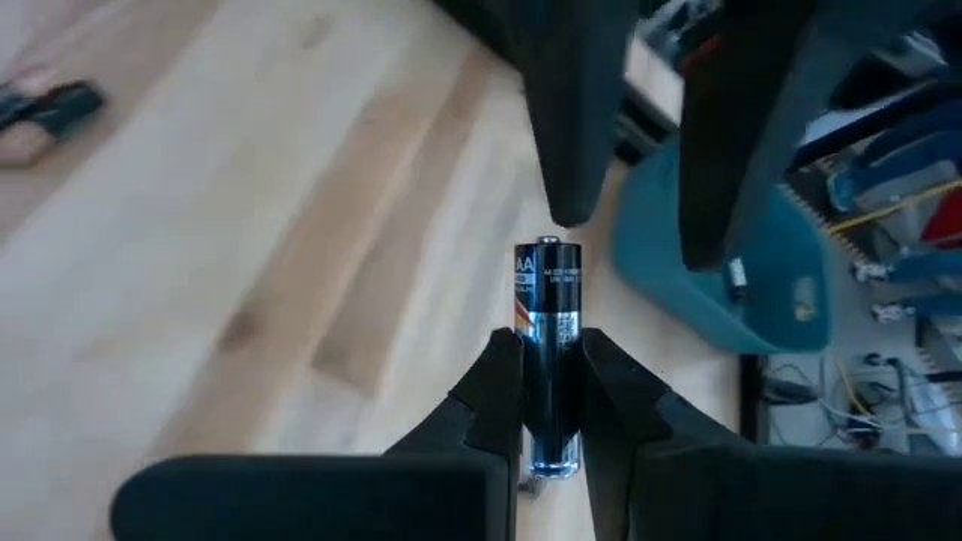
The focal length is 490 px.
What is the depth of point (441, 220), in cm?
31.6
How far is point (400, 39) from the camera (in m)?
0.34
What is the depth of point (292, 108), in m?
0.28
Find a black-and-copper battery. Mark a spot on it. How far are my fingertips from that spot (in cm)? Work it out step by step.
Where the fingertips would meet: at (535, 356), depth ≈ 10.9 cm
Black-and-copper battery: at (549, 257), depth ≈ 9.9 cm
Ahead = object depth − fingertip depth = 9.9 − 10.9 = -1.0 cm
Right of the fingertips ≈ 0.2 cm
Down from the fingertips ≈ -2.2 cm
Straight-line distance = √(ahead² + right² + down²) = √((-1.0)² + 0.2² + (-2.2)²) = 2.4 cm
